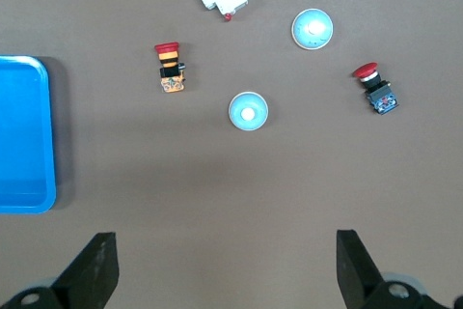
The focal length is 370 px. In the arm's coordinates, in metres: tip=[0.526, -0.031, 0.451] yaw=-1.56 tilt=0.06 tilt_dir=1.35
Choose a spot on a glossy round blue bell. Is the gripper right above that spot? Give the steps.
Glossy round blue bell: at (312, 27)
Spot straight below the gripper: (257, 112)
Error right in the picture ≈ 0.083 m
Error up in the picture ≈ 0.129 m
Picture right, in the arm's axes = (cos(yaw), sin(yaw)) = (cos(-1.56), sin(-1.56)) = (0.011, -1.000)
Picture up, in the arm's axes = (-sin(yaw), cos(yaw)) = (1.000, 0.011)
Move = error right × picture right + error up × picture up = 0.083 × (0.011, -1.000) + 0.129 × (1.000, 0.011) = (0.130, -0.082) m
Target = tip + move = (0.526, -0.031) + (0.130, -0.082) = (0.656, -0.113) m
Length of the move = √(0.130² + (-0.082)²) = 0.154 m
Lined up (within 0.02 m)? 0.154 ≥ 0.02, so no
